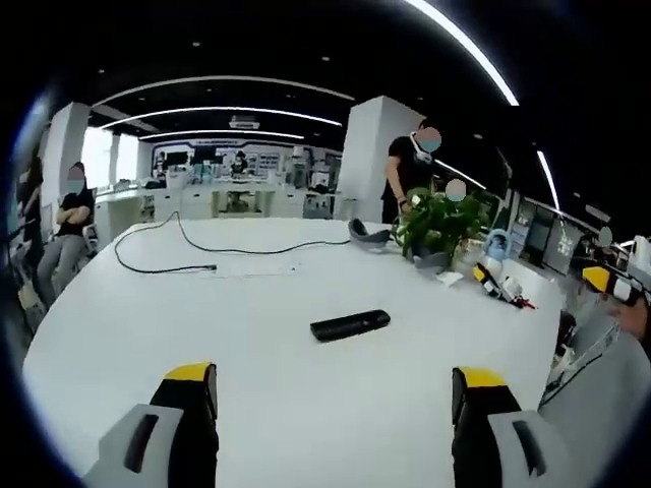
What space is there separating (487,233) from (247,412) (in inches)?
34.51

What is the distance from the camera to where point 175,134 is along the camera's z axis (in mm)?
2772

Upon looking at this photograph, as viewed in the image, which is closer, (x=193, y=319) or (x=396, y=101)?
(x=193, y=319)

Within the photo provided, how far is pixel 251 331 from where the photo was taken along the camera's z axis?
0.992 ft

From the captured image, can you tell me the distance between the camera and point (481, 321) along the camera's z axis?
0.42 metres

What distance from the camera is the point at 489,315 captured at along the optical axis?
17.82 inches

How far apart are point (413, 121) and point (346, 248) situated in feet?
7.64

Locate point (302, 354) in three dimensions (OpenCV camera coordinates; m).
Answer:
(-0.047, 0.134, 0.283)

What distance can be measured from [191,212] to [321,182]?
1.69 meters

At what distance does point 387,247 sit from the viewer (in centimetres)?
87.2

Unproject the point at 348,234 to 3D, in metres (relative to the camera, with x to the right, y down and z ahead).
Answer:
(0.056, -0.114, 0.966)

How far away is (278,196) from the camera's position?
7.214 ft

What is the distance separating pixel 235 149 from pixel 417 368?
4.50m

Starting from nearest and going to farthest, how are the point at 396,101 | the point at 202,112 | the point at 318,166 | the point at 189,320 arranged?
the point at 189,320
the point at 396,101
the point at 202,112
the point at 318,166

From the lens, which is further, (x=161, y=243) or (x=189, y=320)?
(x=161, y=243)

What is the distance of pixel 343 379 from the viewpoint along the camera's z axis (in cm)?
25.0

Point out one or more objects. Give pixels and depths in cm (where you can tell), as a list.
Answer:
- black cable (163, 271)
- white table (255, 305): 36.9 cm
- slim black remote control (350, 325): 34.9 cm
- potted green plant (440, 227): 66.1 cm

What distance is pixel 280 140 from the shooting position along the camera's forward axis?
3966 millimetres
